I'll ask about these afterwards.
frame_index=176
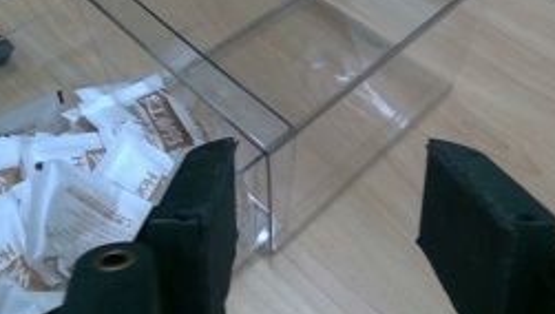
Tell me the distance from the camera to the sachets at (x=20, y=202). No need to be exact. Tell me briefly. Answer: Looks like 23 centimeters.
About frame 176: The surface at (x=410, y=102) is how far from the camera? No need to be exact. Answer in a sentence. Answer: The camera is 31 centimeters from the surface at (x=410, y=102).
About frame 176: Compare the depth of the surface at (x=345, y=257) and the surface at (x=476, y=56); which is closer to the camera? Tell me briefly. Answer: the surface at (x=345, y=257)
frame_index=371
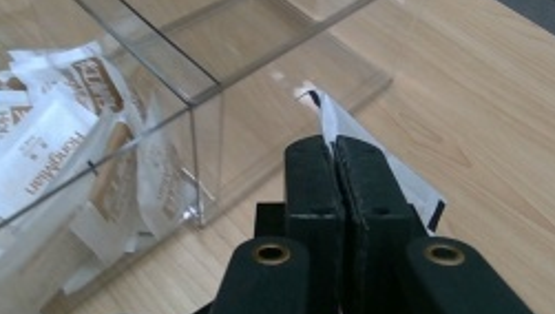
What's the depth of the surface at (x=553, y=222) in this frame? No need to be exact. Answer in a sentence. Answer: It's roughly 31 centimeters from the lens.
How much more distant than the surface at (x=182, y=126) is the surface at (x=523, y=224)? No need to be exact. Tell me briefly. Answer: Roughly 11 centimeters farther from the camera.
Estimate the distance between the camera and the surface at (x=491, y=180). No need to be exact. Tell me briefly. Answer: Roughly 33 centimeters.
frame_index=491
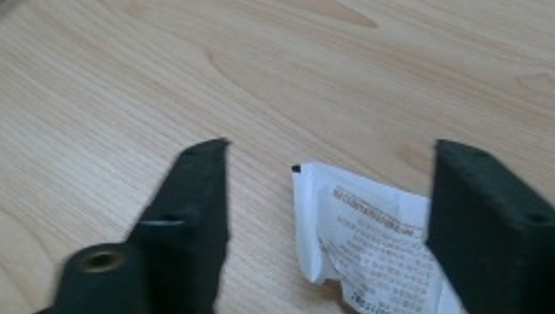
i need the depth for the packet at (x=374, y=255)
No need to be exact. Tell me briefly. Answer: 16 centimeters, roughly.
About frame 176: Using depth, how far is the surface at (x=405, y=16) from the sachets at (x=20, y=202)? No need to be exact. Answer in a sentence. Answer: That's roughly 29 centimeters.
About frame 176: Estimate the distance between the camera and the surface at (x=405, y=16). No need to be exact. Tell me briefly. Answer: Around 36 centimeters.
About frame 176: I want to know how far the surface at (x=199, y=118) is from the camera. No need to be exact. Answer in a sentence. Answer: Its depth is about 26 centimeters.
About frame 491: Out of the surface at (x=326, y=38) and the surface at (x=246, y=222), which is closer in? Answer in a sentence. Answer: The surface at (x=246, y=222) is closer to the camera.
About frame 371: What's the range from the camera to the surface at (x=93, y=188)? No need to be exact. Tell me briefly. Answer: Around 22 centimeters.
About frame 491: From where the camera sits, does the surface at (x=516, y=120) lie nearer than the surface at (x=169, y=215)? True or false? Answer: False
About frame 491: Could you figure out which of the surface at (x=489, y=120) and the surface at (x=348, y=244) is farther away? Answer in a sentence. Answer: The surface at (x=489, y=120), it's more distant.
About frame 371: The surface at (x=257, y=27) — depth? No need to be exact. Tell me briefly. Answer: About 39 centimeters.
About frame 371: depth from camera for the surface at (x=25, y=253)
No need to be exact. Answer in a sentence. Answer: It's roughly 20 centimeters from the lens.
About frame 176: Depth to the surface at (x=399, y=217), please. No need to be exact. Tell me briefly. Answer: Depth: 30 centimeters.
